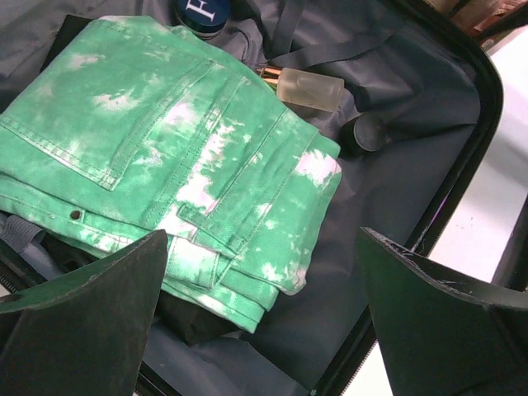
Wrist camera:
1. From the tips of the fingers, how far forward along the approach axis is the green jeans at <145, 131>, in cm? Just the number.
13.8
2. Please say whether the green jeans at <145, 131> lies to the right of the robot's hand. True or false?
false
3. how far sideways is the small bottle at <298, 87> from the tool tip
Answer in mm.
right: 37
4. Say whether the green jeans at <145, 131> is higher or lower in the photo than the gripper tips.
higher
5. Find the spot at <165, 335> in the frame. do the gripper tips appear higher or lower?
higher
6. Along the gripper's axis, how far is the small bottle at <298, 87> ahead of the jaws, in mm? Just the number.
245
